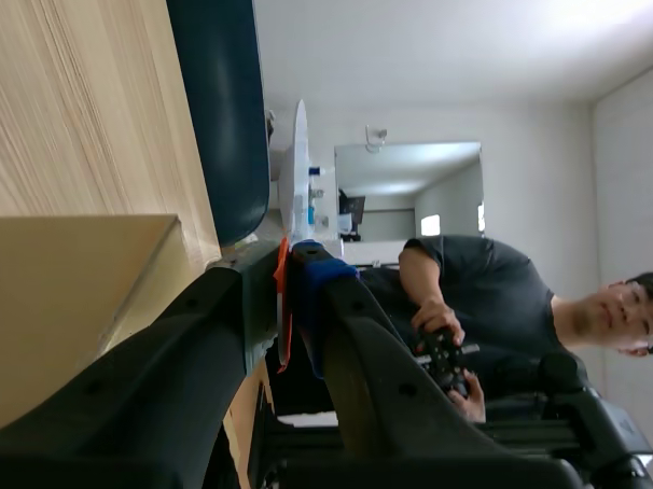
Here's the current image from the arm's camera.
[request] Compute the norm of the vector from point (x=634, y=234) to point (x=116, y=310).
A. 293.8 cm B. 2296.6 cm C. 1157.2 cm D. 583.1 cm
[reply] A
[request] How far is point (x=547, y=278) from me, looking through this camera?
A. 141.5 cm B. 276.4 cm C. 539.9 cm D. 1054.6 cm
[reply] B
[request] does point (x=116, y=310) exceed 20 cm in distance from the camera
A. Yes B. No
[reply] B
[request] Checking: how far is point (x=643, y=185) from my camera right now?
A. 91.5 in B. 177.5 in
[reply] A
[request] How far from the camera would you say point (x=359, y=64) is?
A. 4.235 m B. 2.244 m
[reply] B
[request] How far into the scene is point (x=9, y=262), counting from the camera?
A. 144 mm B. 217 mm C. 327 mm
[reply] A
